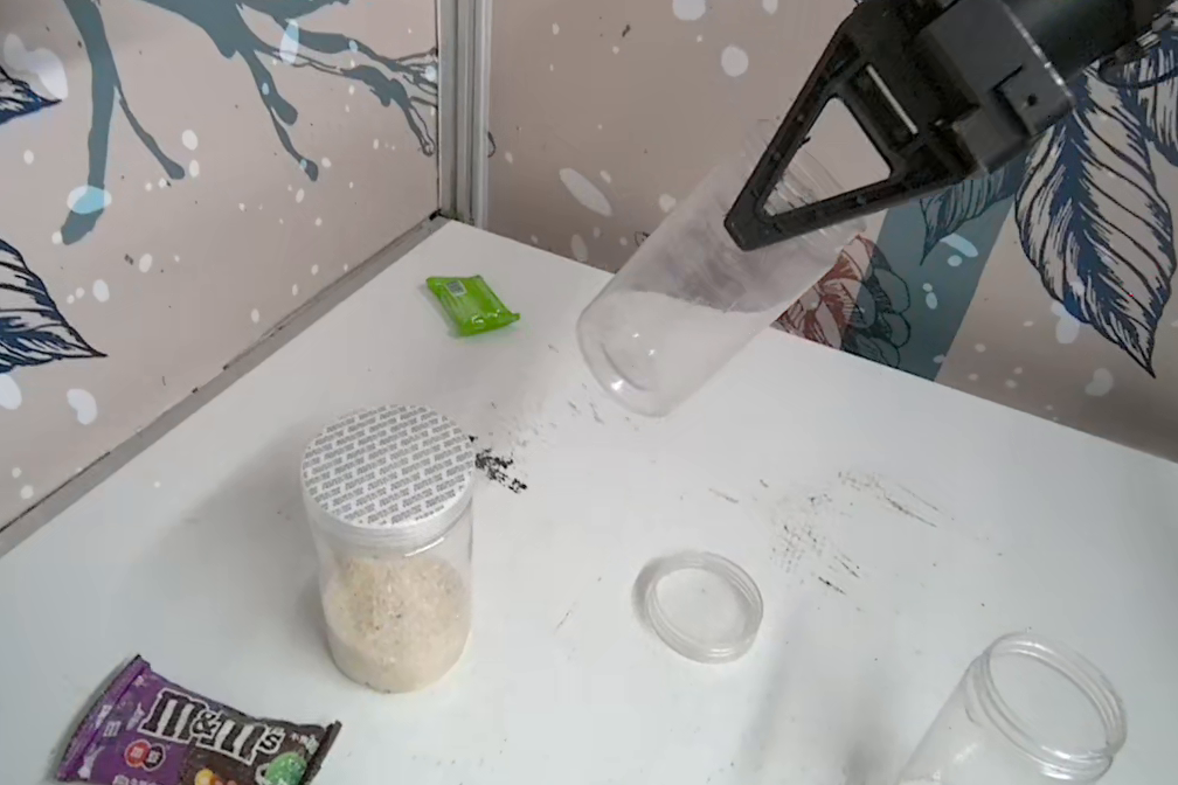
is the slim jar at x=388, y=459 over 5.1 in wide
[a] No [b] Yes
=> a
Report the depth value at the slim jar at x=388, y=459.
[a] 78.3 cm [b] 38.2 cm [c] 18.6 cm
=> b
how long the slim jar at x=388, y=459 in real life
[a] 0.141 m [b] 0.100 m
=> a
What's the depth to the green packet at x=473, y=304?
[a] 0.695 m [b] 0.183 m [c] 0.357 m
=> a
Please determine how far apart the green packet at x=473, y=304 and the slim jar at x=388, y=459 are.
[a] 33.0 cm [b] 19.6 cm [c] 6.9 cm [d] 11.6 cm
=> a
